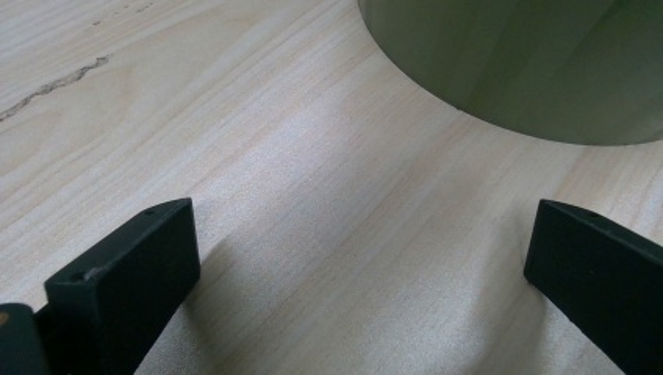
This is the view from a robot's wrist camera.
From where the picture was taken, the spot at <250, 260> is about 4.0 inches away.
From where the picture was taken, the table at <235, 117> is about 4.9 inches away.
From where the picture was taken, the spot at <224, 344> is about 3.6 inches away.
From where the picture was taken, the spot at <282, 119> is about 4.9 inches away.
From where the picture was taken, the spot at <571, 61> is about 3.6 inches away.
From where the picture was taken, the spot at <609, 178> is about 4.5 inches away.
